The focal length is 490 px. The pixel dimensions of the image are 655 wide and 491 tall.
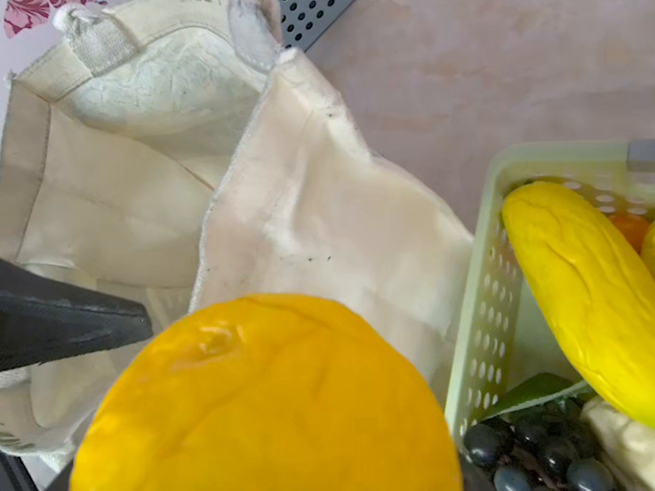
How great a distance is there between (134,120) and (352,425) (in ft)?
1.040

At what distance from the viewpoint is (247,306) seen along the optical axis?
86 millimetres

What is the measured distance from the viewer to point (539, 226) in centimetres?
26.7

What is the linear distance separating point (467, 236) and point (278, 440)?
23.0 centimetres

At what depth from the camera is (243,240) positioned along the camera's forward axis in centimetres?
17.6

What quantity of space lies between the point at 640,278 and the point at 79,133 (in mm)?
343

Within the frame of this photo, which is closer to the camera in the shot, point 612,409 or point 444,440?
point 444,440

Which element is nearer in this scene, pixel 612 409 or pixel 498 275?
pixel 612 409

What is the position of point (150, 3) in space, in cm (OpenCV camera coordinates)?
(-10.6, -13.5, 26.8)

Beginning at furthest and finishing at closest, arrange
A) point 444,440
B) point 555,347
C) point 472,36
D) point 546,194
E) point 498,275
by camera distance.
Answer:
point 472,36 > point 555,347 > point 498,275 > point 546,194 > point 444,440

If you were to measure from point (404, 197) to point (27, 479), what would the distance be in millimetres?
576

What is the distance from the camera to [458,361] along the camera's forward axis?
0.274 meters

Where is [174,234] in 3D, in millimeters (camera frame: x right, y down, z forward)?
(-144, -11, 438)

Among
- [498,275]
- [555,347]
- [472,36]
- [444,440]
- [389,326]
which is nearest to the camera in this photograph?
[444,440]

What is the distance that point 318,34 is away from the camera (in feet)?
1.627

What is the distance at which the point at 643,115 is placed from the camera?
1.104ft

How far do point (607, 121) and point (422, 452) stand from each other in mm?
337

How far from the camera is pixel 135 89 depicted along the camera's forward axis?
31.1 centimetres

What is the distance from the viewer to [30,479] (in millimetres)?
557

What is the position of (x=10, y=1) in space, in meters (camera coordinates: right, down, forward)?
(-0.398, -0.287, 0.539)

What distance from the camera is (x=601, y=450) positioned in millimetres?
273

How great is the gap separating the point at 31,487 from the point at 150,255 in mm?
345

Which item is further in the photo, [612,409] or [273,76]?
[612,409]
